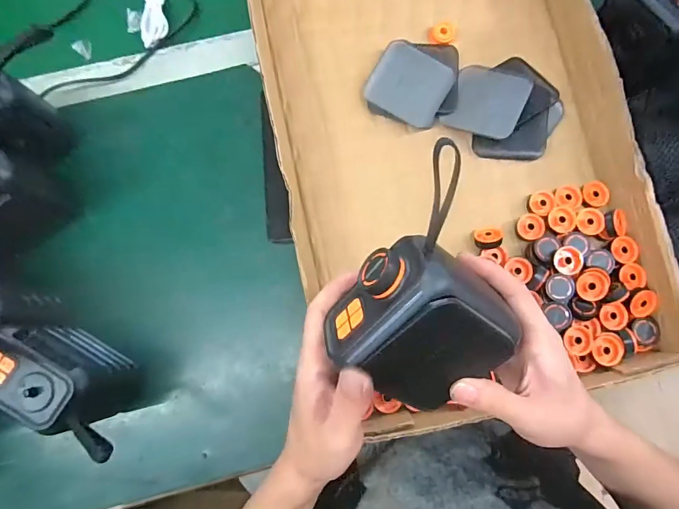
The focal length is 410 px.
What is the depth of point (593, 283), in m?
0.364
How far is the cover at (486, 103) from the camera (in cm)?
40.6
